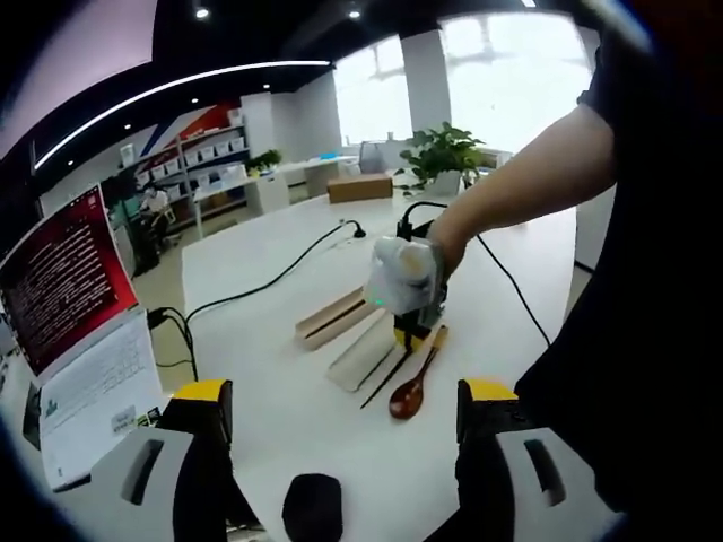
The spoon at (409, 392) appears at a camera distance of 26.2 cm.
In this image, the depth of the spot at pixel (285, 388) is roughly 30.4 cm.
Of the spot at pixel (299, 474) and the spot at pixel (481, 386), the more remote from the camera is the spot at pixel (299, 474).
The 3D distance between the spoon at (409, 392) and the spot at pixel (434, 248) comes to 17.3 cm.
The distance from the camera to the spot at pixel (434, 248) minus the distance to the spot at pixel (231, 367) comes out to -10.4 cm.
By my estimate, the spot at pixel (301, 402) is 28.3 cm from the camera.
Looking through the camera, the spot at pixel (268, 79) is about 339.0 cm away.
